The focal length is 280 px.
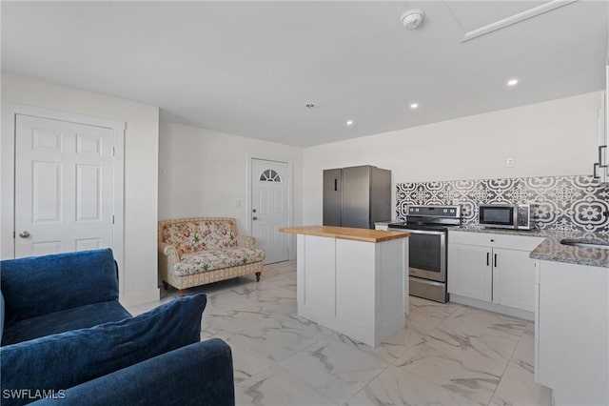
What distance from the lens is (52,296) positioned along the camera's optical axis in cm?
192

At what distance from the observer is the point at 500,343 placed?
7.89ft

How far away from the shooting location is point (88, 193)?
3.02 metres

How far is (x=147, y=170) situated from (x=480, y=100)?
3912 millimetres

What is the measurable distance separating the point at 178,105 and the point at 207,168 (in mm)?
1352

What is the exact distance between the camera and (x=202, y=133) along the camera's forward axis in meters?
4.50

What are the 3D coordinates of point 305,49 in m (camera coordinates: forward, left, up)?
(2.11, -0.01, 1.15)

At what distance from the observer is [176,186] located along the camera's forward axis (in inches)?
167

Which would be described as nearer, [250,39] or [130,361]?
[130,361]

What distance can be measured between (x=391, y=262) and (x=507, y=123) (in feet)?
8.00

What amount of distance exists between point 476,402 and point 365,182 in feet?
9.53

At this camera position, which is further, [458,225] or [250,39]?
[458,225]

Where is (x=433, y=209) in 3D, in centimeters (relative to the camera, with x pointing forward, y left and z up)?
(394, -180, -9)

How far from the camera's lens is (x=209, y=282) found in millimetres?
3707

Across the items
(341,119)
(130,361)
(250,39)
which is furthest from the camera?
(341,119)

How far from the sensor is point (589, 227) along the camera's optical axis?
2.95 metres

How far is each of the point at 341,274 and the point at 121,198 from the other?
102 inches

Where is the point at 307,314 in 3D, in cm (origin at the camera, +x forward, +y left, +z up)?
(287, -3, -114)

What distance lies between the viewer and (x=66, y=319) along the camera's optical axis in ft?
5.84

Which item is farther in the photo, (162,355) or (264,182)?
(264,182)

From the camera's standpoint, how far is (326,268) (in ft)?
8.80

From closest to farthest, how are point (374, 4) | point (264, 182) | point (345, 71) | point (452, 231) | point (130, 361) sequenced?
point (130, 361)
point (374, 4)
point (345, 71)
point (452, 231)
point (264, 182)

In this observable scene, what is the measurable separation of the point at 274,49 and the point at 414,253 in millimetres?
2843
